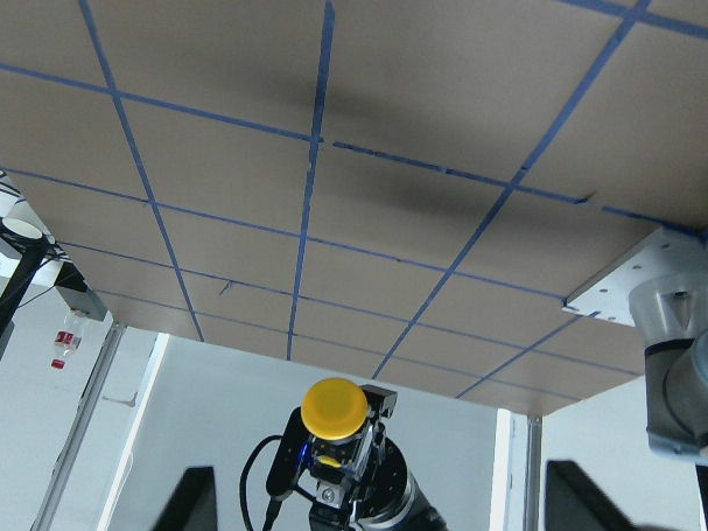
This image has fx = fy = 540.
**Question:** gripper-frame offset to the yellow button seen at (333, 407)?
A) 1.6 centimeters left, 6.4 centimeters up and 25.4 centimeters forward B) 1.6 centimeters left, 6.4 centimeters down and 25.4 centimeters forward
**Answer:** B

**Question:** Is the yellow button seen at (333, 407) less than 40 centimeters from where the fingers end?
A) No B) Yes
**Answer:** B

